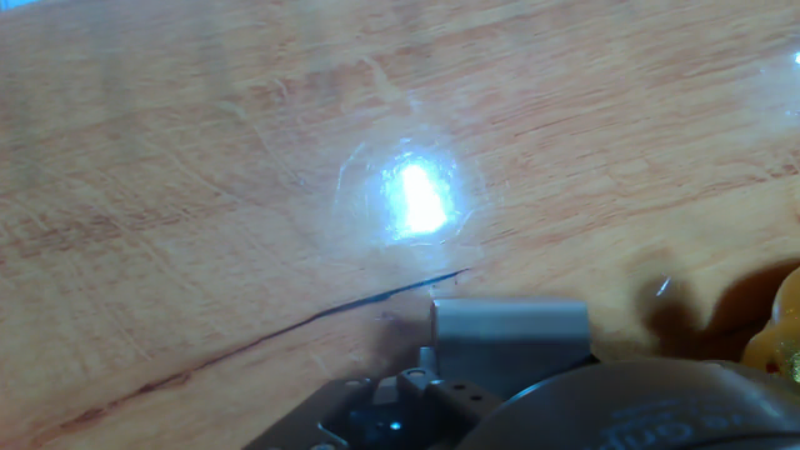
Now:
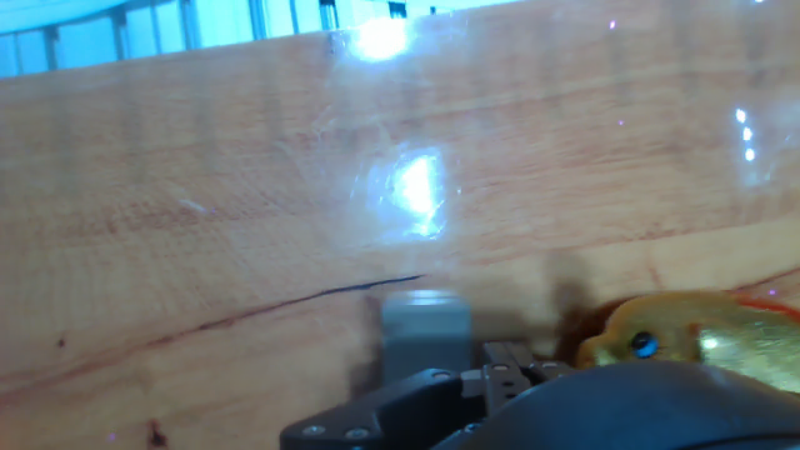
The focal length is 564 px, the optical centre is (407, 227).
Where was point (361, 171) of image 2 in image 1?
[352, 130]
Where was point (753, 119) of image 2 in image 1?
out of view
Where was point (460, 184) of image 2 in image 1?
[498, 131]
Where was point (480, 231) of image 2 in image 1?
[538, 196]
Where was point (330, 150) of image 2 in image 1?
[303, 105]
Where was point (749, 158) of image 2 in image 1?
out of view
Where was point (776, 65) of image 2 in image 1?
out of view
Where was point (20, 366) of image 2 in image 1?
out of view
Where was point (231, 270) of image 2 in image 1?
[177, 299]
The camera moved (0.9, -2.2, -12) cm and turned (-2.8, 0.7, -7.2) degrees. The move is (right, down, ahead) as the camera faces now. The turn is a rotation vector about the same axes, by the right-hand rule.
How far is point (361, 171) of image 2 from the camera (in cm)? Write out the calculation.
Match in image 1: (352, 130)
Lens distortion: small
With the camera's turn undone = (352, 130) rotated by (2.8, -0.7, 7.2) degrees = (359, 95)
Parallax in y = 95 - 171 = -76 px
Pixels from centre = 95 - 227 = -132 px
Depth = (focal length * move down - pixels from centre * move ahead) / parallax = (564 * (-2.2) - (-132) * (-12)) / (-76) = (-1240.8 - 1584) / (-76) = -2824.8 / (-76) = 37.2 cm
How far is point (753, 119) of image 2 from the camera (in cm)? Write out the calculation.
Match in image 1: out of view, so can't triangulate
Estimated depth: about 37.4 cm
